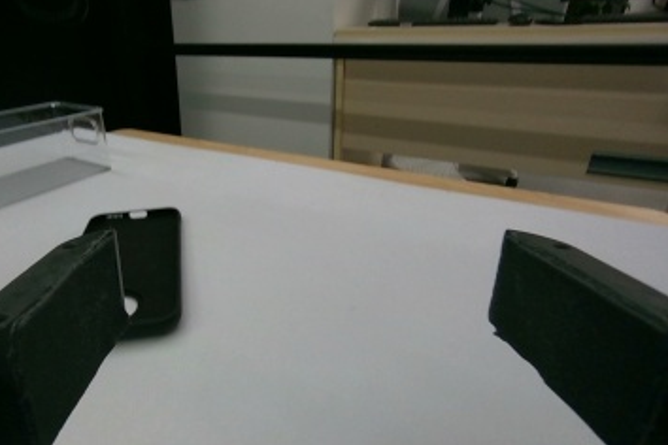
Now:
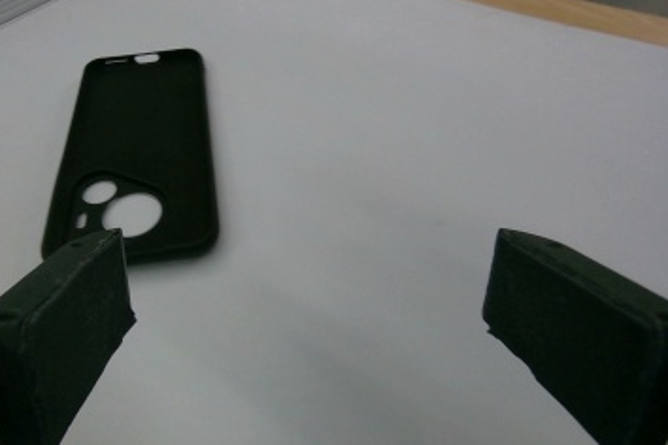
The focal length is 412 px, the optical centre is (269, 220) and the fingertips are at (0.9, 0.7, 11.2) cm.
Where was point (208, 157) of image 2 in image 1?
[179, 270]
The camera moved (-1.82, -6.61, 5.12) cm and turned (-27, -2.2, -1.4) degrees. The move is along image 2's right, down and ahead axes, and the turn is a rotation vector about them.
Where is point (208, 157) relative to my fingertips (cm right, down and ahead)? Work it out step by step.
Same point in image 1: (179, 270)
Lens distortion: small
Without the rotation = (179, 270) rotated by (27, 2.2, 1.4) degrees = (192, 68)
Shift in y = 68 - 157 = -89 px
Pixels from centre = 68 - 220 = -152 px
Depth = (focal length * move down - pixels from centre * move ahead) / shift = (412 * (-6.61) - (-152) * 5.12) / (-89) = (-2723.32 - (-778.24)) / (-89) = -1945.08 / (-89) = 21.9 cm
Right of the camera = (x - centre x) * depth / focal length = (208 - 269) * 21.9 / 412 = -3.2 cm
Down from the camera = (y - centre y) * depth / focal length = (157 - 220) * 21.9 / 412 = -3.3 cm
Offset = (right, down, depth) - fingertips = (-3.2, -3.3, 21.9) - (0.9, 0.7, 11.2) = (-4.1, -4.0, 10.7) cm
Between the fingers? no
